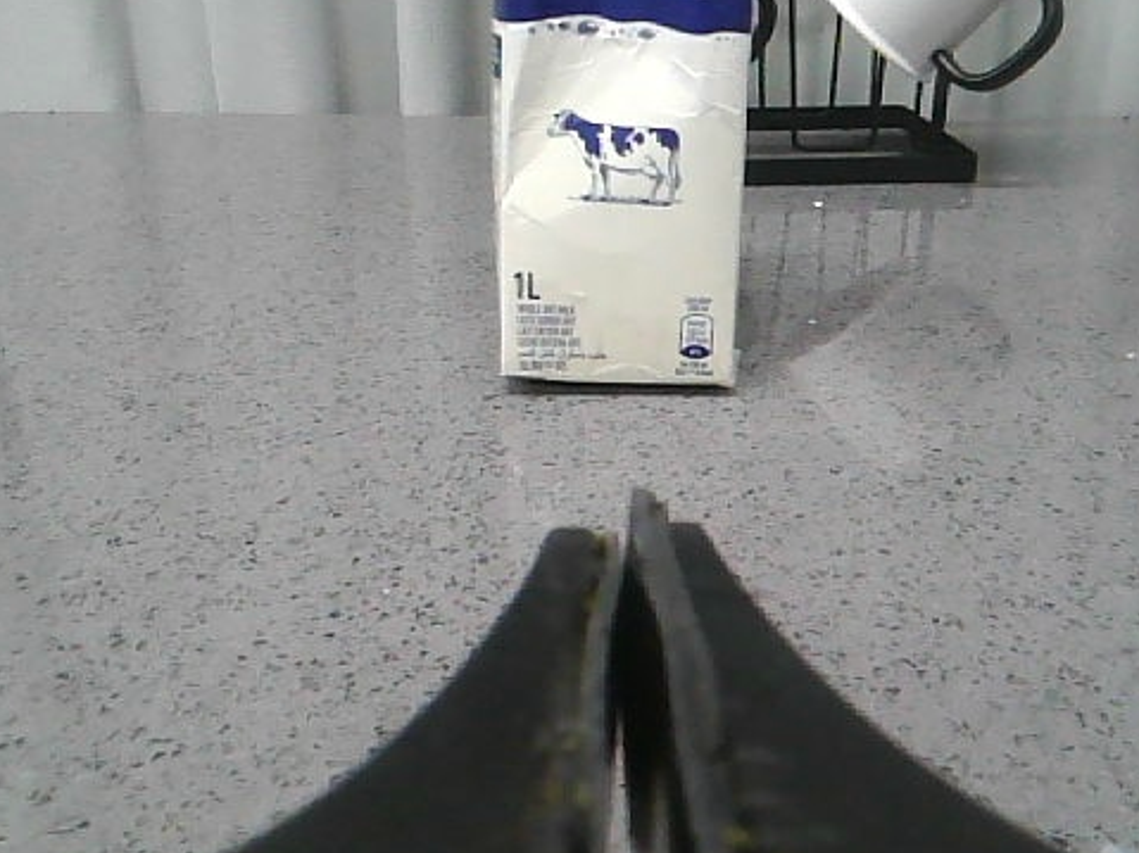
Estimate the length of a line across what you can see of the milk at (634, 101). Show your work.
Real size ≈ 7.2 cm
Opposite edges: (493, 100), (745, 102)
Size in the image = √((745 − 493)² + (102 − 100)²) = 252 px
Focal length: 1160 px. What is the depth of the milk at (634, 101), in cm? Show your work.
Depth = focal length × real size ÷ size in the image = 1160 × 7.2 ÷ 252 = 33.1 cm
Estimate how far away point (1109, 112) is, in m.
0.761
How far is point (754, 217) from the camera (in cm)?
54.9
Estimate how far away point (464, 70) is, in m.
0.750
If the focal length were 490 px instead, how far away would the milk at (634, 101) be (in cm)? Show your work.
Depth = focal length × real size ÷ size in the image = 490 × 7.2 ÷ 252 = 14.0 cm
